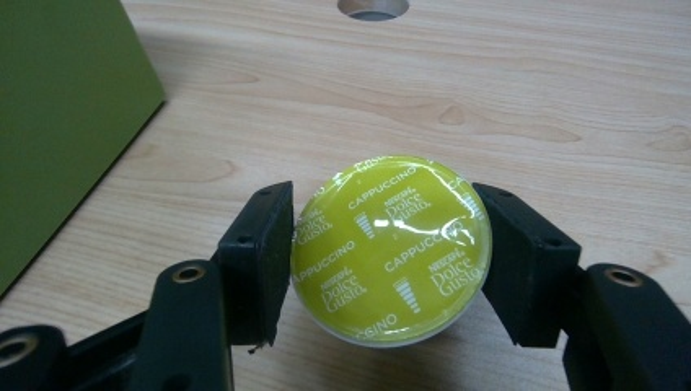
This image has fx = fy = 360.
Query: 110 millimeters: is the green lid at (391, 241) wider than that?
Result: no
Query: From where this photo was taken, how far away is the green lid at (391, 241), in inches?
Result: I'd estimate 3.1 inches.
